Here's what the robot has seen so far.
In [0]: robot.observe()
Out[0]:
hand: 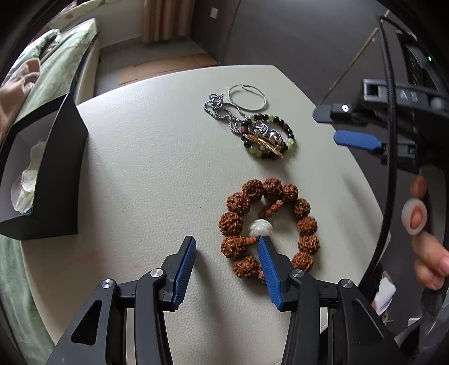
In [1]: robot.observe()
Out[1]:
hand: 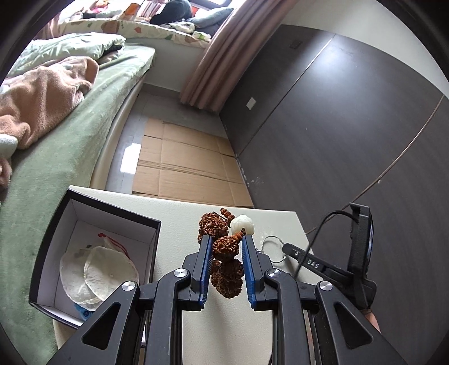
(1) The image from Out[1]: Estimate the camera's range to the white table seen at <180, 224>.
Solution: 222 millimetres
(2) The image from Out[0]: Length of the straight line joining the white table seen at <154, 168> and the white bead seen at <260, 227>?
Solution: 100 millimetres
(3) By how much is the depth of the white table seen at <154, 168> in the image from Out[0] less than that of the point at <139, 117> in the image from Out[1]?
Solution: 867 millimetres
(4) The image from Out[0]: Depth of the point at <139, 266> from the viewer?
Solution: 109 millimetres
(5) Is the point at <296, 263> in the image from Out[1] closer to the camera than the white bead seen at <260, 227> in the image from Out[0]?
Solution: no
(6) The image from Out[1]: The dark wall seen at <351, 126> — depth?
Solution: 543 millimetres
